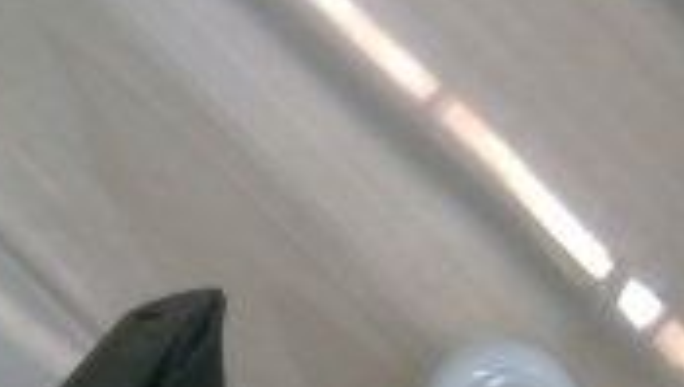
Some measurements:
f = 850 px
Q1. Point [263, 162] — depth? Reply in plain English.
A1. 21.7 cm.

Q2. Point [639, 21] — depth? Reply in plain English.
A2. 21.7 cm.

Q3. Point [21, 224] — depth? Reply in plain English.
A3. 21.7 cm.

Q4. Point [596, 310] — depth? Reply in plain English.
A4. 20.8 cm.

